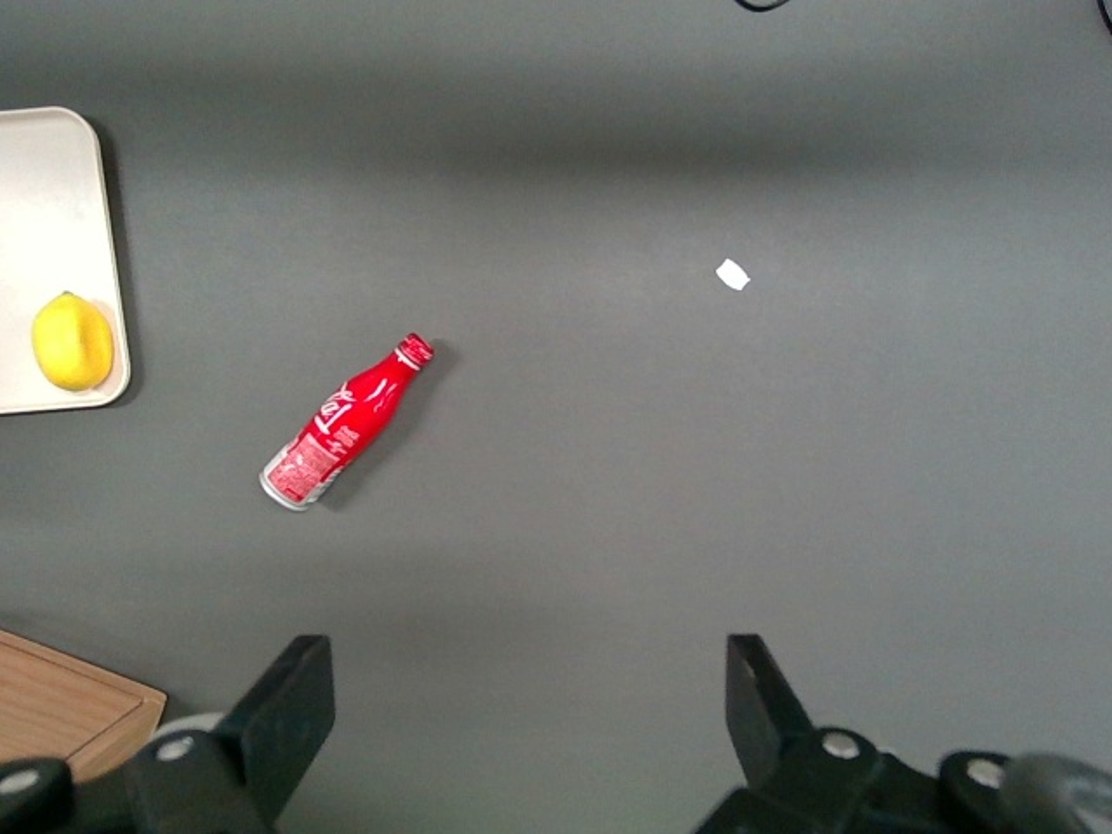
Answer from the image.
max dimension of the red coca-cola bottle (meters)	0.178
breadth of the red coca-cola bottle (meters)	0.048
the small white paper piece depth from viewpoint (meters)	0.579
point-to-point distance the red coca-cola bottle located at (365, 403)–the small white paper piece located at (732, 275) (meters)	0.319
